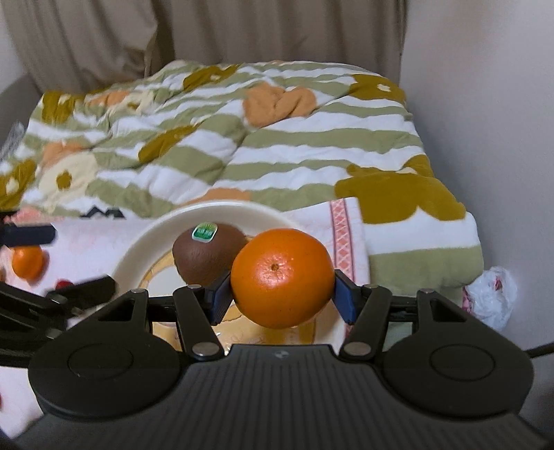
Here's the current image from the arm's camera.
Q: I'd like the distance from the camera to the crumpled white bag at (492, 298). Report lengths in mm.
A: Roughly 406 millimeters.
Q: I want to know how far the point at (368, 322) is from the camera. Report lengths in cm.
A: Roughly 7.1 centimeters.
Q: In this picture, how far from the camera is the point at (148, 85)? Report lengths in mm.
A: Roughly 924 millimeters.
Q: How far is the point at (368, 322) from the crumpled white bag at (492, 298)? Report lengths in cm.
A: Roughly 57.4 centimeters.
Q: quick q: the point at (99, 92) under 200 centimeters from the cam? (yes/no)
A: Yes.
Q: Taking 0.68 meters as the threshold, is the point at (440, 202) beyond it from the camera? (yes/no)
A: No.
